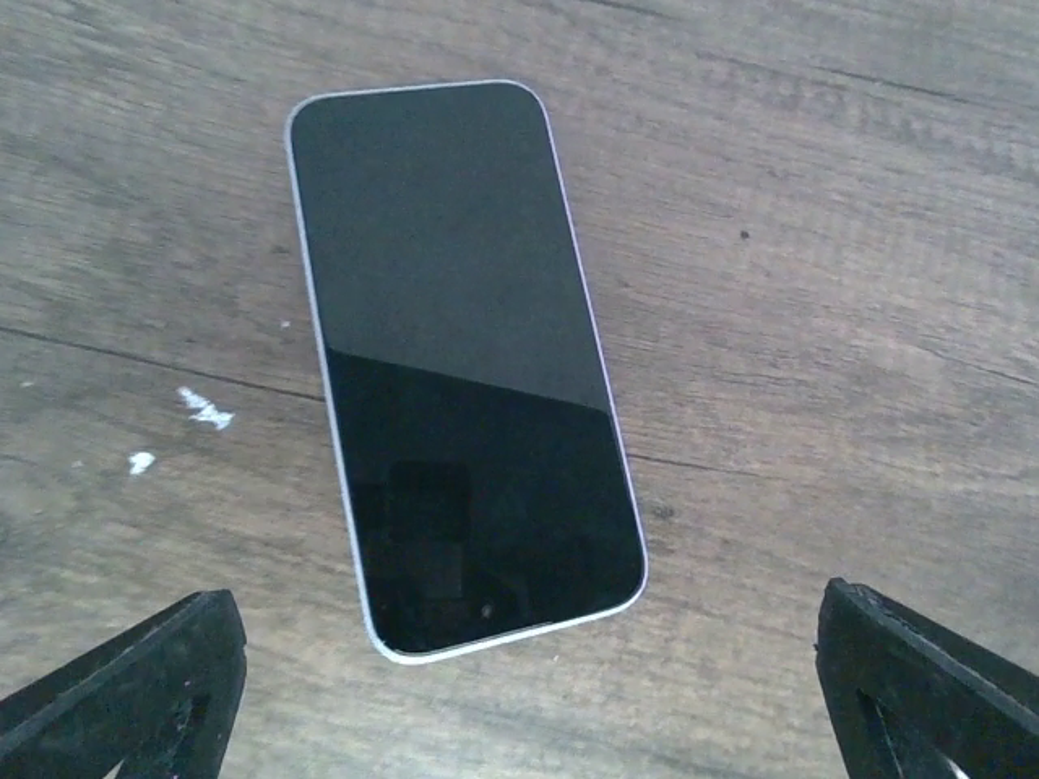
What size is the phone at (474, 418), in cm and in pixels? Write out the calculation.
Actual size ≈ 14.6 cm
Endpoints: (414, 89), (515, 638)
Apparent size = √((515 - 414)² + (638 - 89)²) = 558 px
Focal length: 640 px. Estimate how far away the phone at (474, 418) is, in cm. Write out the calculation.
Depth = focal length · actual size / apparent size = 640 · 14.6 / 558 = 16.7 cm
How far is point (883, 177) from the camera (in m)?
0.20
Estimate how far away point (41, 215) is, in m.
0.16
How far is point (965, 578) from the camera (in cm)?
18.5
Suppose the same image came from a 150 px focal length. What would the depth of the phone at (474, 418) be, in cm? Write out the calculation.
Depth = focal length · actual size / apparent size = 150 · 14.6 / 558 = 3.9 cm
